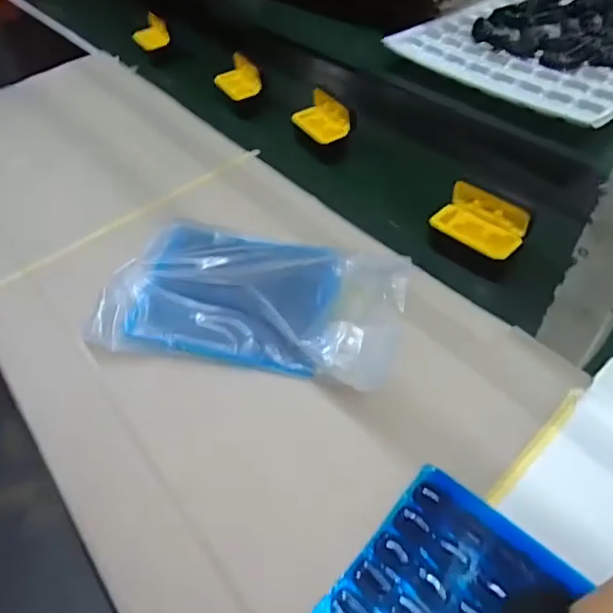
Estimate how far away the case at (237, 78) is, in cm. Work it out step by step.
Edges: (226, 71), (257, 96)
True size ≈ 5.8 cm
Apparent size = sqrt((257 - 226)^2 + (96 - 71)^2) = 40 px
Focal length ≈ 520 px
Depth = focal length * true size / apparent size = 520 * 5.8 / 40 = 75.4 cm
